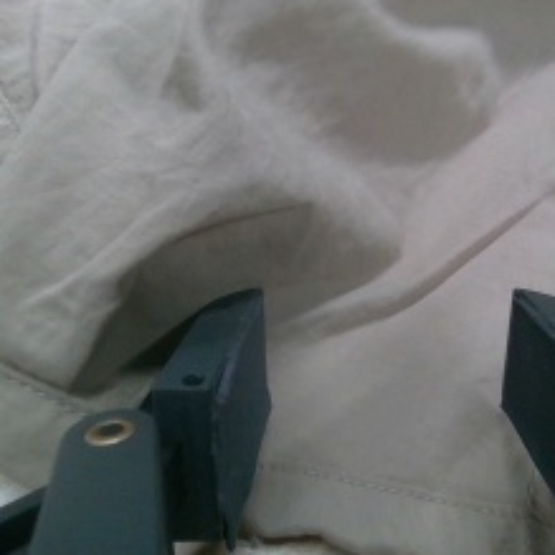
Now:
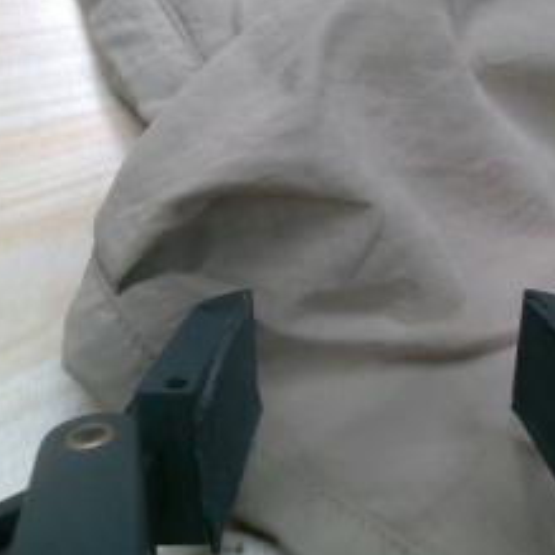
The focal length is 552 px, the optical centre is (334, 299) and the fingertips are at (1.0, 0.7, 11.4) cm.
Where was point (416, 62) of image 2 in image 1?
[229, 97]
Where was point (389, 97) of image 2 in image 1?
[176, 113]
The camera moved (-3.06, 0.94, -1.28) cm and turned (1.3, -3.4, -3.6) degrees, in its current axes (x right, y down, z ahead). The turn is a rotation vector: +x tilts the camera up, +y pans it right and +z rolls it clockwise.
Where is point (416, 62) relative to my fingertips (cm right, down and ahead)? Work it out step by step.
Match in image 1: (229, 97)
Lens distortion: small
With the camera's turn undone = (229, 97) rotated by (-1.3, 3.4, 3.6) degrees = (276, 108)
Disparity in x = 276 - 416 = -140 px
Pixels from centre = 276 - 334 = -58 px
Depth = (focal length * move right - pixels from centre * move ahead) / disparity = (552 * (-3.06) - (-58) * (-1.28)) / (-140) = (-1689.12 - 74.24) / (-140) = -1763.36 / (-140) = 12.6 cm
Right of the camera = (x - centre x) * depth / focal length = (416 - 334) * 12.6 / 552 = 1.9 cm
Down from the camera = (y - centre y) * depth / focal length = (62 - 299) * 12.6 / 552 = -5.4 cm
From the fingertips = (right, down, depth) - fingertips = (1.9, -5.4, 12.6) - (1.0, 0.7, 11.4) = (0.9, -6.1, 1.2) cm
Would closing now pinch that exact spot? no
